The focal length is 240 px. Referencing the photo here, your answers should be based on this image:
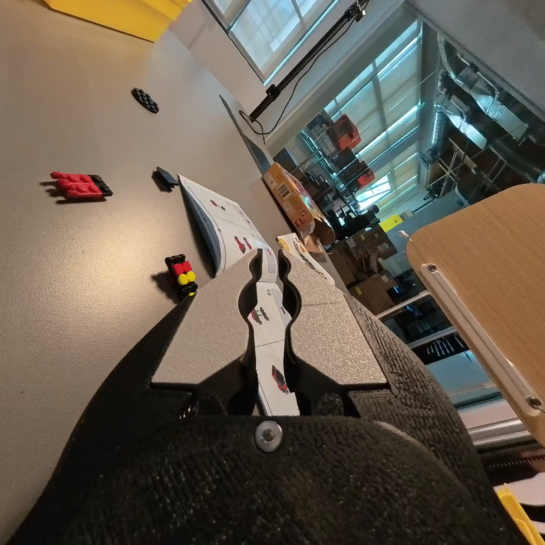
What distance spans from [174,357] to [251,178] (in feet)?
1.479

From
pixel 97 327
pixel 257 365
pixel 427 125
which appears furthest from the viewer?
pixel 427 125

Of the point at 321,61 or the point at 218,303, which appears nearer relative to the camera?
the point at 218,303

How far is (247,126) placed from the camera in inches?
27.98

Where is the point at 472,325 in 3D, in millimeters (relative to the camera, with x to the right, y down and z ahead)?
(268, 71, 320)

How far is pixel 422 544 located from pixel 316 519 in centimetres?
1.7

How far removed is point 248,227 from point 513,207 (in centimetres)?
41.7

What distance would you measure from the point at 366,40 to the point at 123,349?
13.377ft

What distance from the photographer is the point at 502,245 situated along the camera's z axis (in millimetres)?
360

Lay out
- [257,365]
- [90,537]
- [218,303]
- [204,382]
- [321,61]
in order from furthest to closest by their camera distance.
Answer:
1. [321,61]
2. [257,365]
3. [218,303]
4. [204,382]
5. [90,537]

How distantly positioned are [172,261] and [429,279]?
1.214 ft

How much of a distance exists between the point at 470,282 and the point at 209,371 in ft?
1.401

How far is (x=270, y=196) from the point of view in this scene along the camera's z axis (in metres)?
0.504

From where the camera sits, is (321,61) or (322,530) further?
(321,61)

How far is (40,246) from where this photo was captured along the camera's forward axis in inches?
4.75

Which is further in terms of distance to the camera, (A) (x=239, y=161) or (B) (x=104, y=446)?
(A) (x=239, y=161)

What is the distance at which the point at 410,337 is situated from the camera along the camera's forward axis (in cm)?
489.9

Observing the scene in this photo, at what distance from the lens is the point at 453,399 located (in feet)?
10.990

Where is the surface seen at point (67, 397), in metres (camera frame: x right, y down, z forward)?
(-0.087, 0.053, 0.099)

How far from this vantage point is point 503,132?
3236mm

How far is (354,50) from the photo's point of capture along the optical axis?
2700mm

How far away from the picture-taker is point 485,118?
3.296 meters

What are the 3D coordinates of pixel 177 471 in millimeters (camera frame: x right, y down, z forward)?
(-18, 38, 45)
